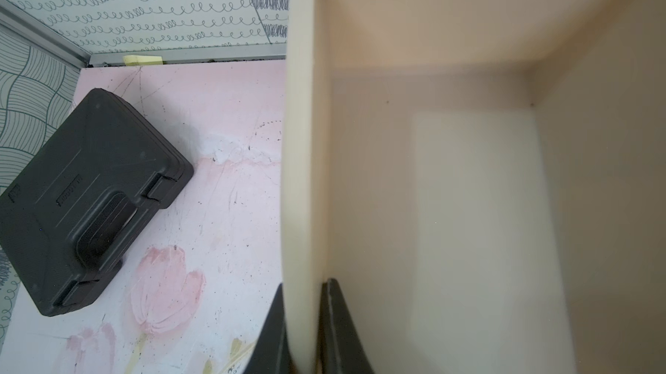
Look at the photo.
Query: Fingertips: closer than 6 inches to the black case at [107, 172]?
Result: no
